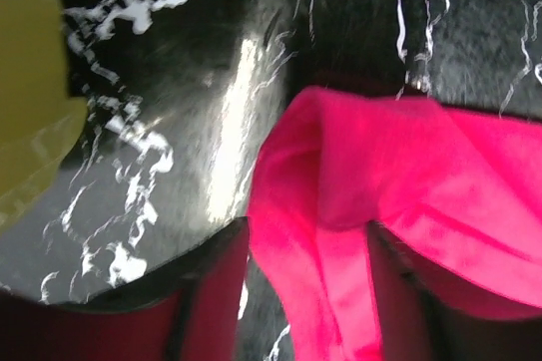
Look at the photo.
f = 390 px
**you're the gripper. is the pink cloth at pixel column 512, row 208 less than 7.2 in from your fingertips?**
yes

